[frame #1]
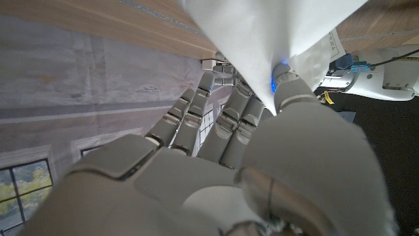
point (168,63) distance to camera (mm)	619
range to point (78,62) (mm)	392
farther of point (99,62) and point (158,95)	point (158,95)
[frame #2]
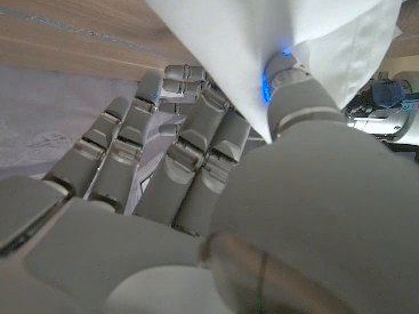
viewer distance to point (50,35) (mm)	292
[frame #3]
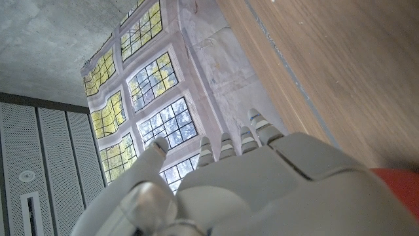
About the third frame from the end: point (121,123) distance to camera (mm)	488
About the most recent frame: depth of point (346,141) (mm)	221
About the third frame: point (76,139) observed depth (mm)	1279
